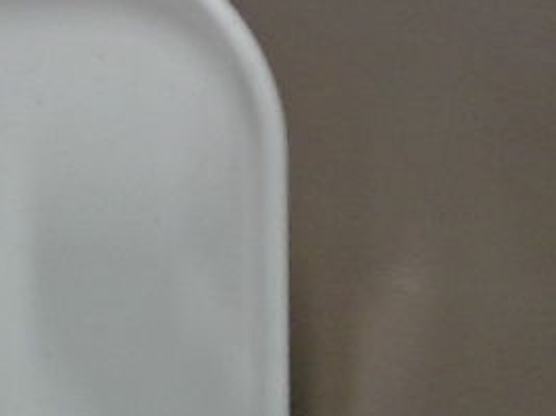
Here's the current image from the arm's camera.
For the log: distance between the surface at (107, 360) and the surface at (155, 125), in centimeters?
4.4
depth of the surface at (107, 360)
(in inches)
7.0
